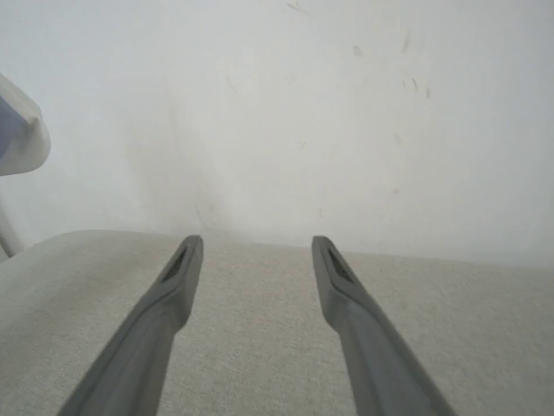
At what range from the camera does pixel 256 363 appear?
235 millimetres

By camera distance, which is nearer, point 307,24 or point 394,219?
point 307,24

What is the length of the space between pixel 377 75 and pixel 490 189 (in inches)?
9.45

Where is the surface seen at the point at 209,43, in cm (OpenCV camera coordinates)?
(-10.6, -25.9, 43.8)

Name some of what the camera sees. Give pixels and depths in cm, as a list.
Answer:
- table [249,345]: 25.1 cm

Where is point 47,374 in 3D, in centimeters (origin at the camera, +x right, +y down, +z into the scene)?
(-20.2, 14.6, 23.2)

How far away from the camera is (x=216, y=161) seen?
1.760 ft

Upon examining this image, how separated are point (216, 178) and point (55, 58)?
39.7cm

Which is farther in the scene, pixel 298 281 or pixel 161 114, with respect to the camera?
pixel 161 114

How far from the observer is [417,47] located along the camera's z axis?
14.79 inches

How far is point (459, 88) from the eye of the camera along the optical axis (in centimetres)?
38.6

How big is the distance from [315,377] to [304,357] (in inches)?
0.73

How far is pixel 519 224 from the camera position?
450mm

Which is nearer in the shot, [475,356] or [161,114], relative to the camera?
[475,356]

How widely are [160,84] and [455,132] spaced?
47.7 centimetres

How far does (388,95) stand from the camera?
411 millimetres

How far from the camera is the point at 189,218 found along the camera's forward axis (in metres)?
0.624

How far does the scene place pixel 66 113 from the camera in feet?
1.894
